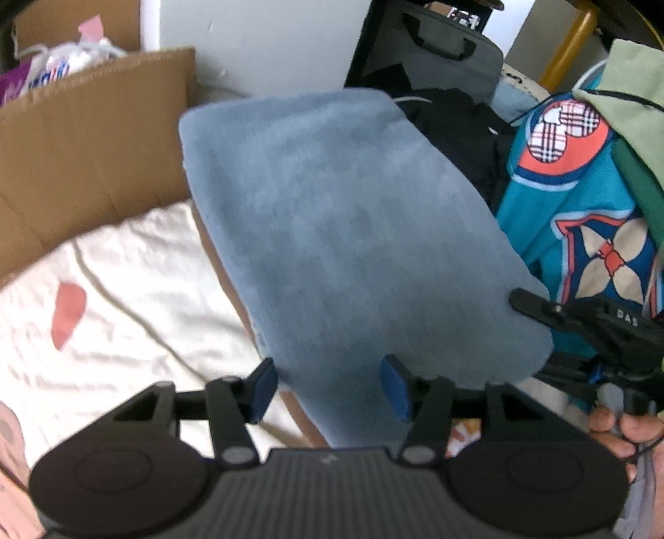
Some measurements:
At what distance from the camera does the cream patterned bed cover at 124,290 appear? Give it in centimeters. Number only. 26.3
What's the z-distance of the teal printed garment at 581,216 from the camera? Give it in centimeters. Number only. 22.9
How far off is pixel 539,228 from whoever took this picture? Give it in centimeters. Number only. 28.1
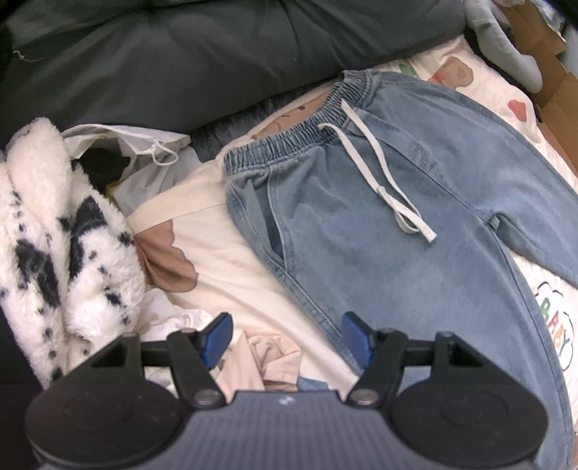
At what distance from the camera does the white drawstring at 369,176 appear? Give it in centimeters. Number only. 31.9
What's the z-distance of the crumpled pink cloth at 267,358 from the camera? Give it in centimeters. Number only. 26.0
How far off is the plastic bag at 137,152 from whoever took this picture? Give it in centimeters. Number only. 25.7
